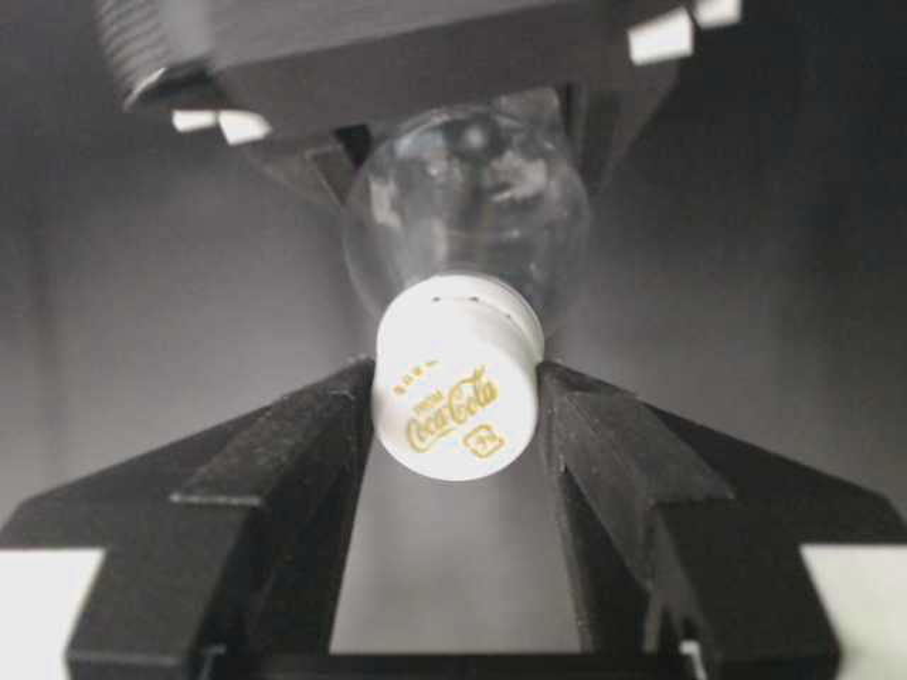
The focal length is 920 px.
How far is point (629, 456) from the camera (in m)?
0.10
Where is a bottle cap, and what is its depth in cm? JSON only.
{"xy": [461, 340], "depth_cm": 15.3}
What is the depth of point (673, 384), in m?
0.39
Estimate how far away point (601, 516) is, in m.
0.12
